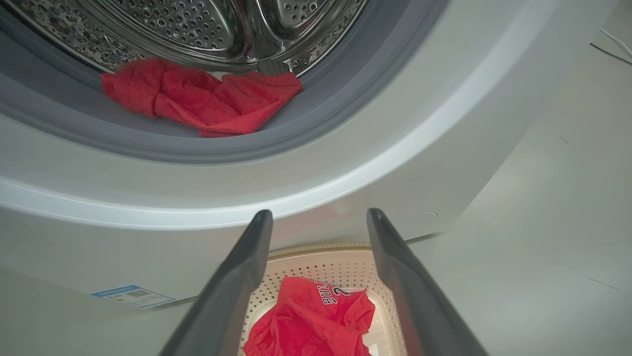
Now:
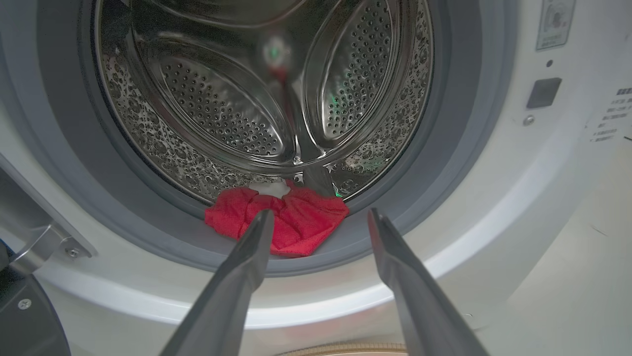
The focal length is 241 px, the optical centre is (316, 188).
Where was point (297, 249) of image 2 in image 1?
[234, 126]
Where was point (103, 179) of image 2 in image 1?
out of view
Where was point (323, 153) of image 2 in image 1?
[282, 47]
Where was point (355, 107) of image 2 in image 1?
out of view
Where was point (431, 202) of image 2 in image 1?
[401, 47]
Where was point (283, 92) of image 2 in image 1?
out of view
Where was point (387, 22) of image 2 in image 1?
out of view
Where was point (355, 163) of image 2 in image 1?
[319, 56]
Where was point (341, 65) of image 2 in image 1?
out of view
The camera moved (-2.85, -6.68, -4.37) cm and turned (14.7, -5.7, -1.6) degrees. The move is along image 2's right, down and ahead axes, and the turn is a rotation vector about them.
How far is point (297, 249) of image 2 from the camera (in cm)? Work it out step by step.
Same point in image 1: (234, 126)
Lens distortion: small
Corrected for the turn = (234, 126) rotated by (-14.7, 5.7, 1.6) degrees = (263, 188)
Parallax in y = 188 − 249 = -61 px
Pixels from centre = 188 − 188 = 0 px
Depth = (focal length × move down − pixels from centre × move ahead) ÷ parallax = (241 × (-6.68) − 0 × (-4.37)) ÷ (-61) = (-1609.88 − 0) ÷ (-61) = -1609.88 ÷ (-61) = 26.4 cm
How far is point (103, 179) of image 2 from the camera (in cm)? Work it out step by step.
Same point in image 1: out of view, so can't triangulate
Estimated depth ≈ 17.8 cm
